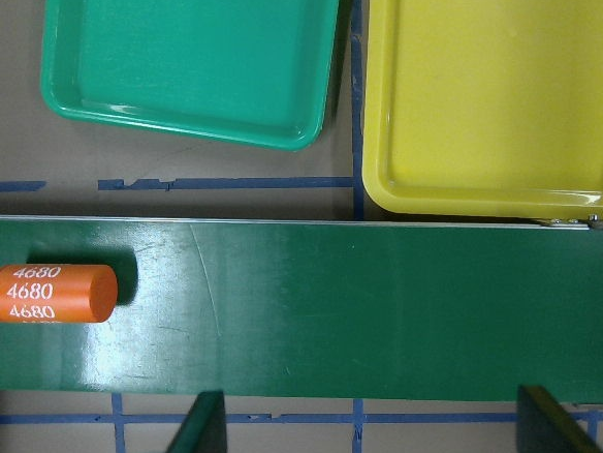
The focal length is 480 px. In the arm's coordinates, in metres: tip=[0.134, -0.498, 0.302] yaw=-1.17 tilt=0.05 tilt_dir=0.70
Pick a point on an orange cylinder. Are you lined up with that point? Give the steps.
Orange cylinder: at (44, 292)
Going straight down, the gripper lands at: (352, 277)
Error right in the image ≈ -0.239 m
Error up in the image ≈ -0.002 m
Image right, in the arm's axes = (cos(yaw), sin(yaw)) = (cos(-1.17), sin(-1.17)) = (0.390, -0.921)
Image up, in the arm's axes = (-sin(yaw), cos(yaw)) = (0.921, 0.390)
Move = error right · image right + error up · image up = -0.239 · (0.390, -0.921) + (-0.002) · (0.921, 0.390) = (-0.095, 0.219) m
Goal = tip + move = (0.134, -0.498) + (-0.095, 0.219) = (0.039, -0.279) m
Length of the move = √((-0.095)² + 0.219²) = 0.239 m
Lined up (within 0.02 m)? 0.239 ≥ 0.02, so no
